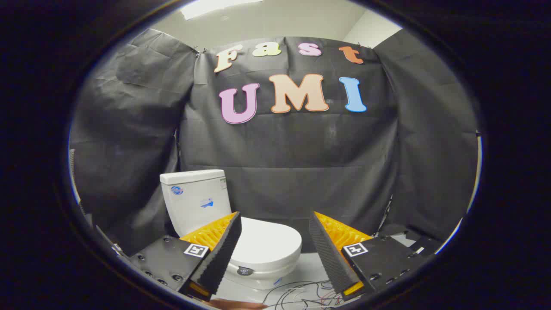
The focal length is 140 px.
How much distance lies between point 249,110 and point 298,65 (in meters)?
0.48

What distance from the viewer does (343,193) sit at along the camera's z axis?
0.77 m

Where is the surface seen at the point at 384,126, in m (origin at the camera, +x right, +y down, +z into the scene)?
(0.674, -0.251, 0.690)

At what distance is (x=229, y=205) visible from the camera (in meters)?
0.68

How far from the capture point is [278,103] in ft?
2.52

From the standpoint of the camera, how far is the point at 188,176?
0.48m

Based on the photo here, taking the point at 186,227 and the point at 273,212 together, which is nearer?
the point at 186,227

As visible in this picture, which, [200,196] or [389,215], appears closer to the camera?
[200,196]

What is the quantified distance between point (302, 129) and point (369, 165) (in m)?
0.49

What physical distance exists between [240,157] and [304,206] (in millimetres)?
521

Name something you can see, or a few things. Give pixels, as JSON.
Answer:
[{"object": "toilet lid", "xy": [269, 245]}, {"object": "pale floor", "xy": [310, 262]}, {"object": "square printed marker", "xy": [196, 249]}, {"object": "small dark round badge", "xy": [246, 271]}]

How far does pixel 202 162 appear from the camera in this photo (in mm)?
867

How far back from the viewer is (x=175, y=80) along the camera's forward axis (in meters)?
0.66

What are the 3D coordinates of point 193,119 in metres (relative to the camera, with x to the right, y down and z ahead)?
(-0.625, -0.348, 0.863)

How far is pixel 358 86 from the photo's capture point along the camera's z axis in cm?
67.8

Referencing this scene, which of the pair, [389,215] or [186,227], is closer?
[186,227]

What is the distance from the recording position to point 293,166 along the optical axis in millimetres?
800

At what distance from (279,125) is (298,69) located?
470 mm
